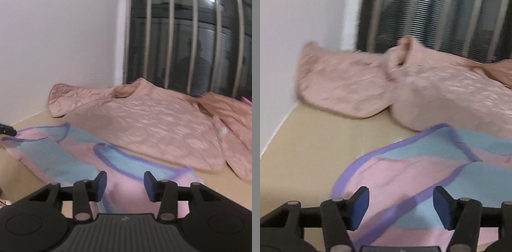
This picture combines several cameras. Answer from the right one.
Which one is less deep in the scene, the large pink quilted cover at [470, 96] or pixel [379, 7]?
the large pink quilted cover at [470, 96]

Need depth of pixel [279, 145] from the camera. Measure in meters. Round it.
0.25 m

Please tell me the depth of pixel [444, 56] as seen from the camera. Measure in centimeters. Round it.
76 cm

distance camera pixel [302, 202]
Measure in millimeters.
181 mm

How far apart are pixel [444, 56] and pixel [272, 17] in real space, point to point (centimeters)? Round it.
69 cm

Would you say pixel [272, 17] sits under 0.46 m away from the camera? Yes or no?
yes

